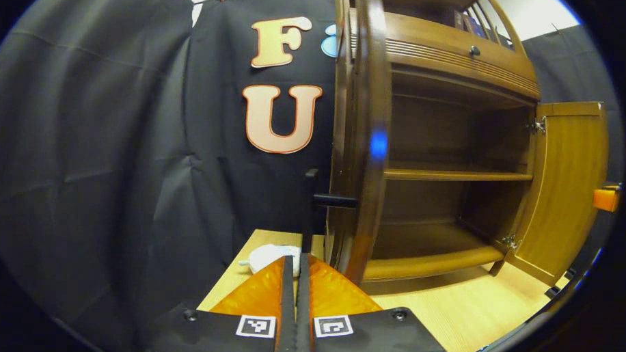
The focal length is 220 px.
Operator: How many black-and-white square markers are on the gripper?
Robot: Two
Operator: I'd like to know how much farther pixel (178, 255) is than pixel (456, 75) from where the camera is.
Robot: roughly 44.6 cm
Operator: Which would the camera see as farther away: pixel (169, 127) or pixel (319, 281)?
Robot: pixel (169, 127)
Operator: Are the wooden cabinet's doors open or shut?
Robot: Open
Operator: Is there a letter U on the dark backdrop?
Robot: Yes, there is
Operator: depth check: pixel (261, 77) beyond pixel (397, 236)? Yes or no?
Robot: yes
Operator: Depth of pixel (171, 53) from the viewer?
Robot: roughly 66.6 cm
